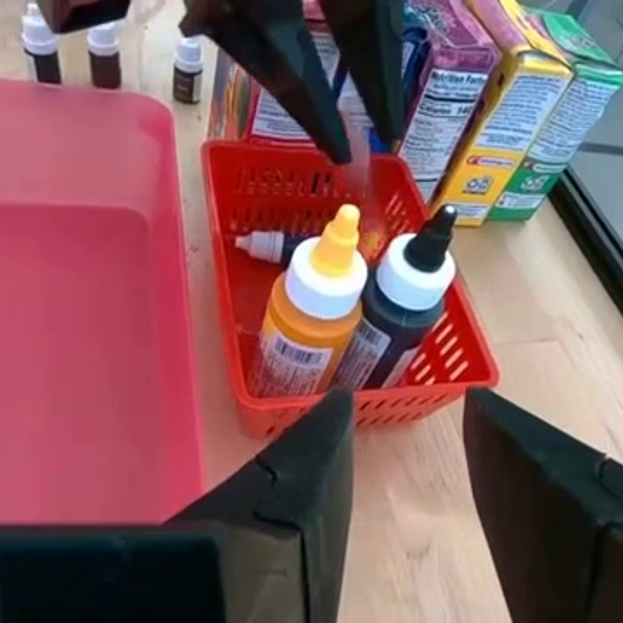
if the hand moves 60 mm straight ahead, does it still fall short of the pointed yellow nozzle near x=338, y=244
yes
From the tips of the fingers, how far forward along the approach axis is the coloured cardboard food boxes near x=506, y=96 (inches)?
9.1 in
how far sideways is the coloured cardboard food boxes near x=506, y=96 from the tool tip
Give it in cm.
right by 7.3 cm
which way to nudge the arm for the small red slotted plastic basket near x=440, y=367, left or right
right
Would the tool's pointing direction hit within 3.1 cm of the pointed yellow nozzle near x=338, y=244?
yes
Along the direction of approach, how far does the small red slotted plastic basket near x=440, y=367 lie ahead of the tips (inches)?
5.8 in
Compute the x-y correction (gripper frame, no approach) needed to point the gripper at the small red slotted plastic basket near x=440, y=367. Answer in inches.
right by 1.2 in, then down by 2.5 in
